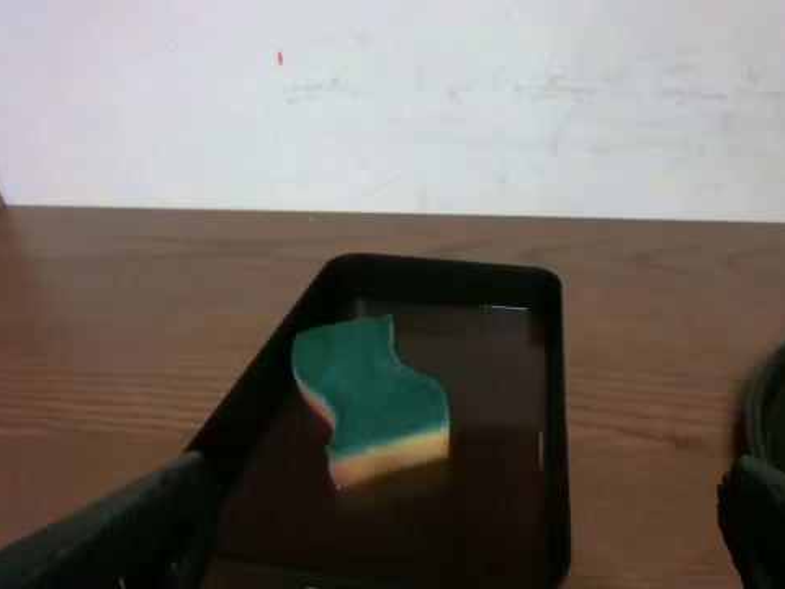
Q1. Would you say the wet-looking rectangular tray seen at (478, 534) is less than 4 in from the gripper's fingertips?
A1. Nope.

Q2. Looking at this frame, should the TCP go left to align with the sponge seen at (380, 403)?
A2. Yep.

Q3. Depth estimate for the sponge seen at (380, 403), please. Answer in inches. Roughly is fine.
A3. 12 in.

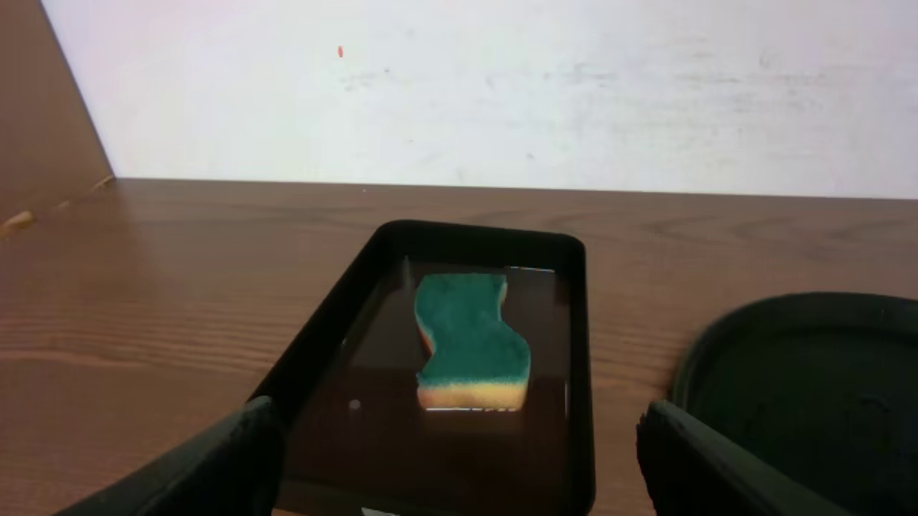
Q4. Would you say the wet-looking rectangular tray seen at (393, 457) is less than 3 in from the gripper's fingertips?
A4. Nope.

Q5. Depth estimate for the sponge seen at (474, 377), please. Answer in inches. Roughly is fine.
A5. 11 in.

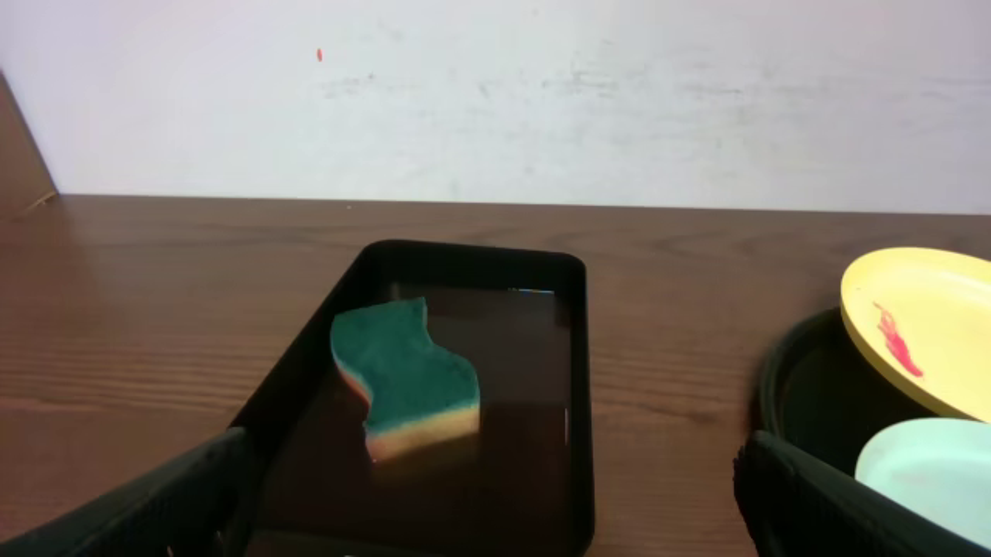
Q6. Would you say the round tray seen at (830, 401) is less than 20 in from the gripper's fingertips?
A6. Yep.

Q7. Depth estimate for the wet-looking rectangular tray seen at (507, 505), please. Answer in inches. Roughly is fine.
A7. 11 in.

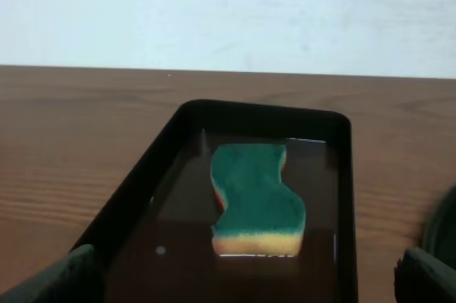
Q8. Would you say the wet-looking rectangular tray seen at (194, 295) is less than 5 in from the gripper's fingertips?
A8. Nope.

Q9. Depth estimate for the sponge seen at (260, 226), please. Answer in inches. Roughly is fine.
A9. 11 in.

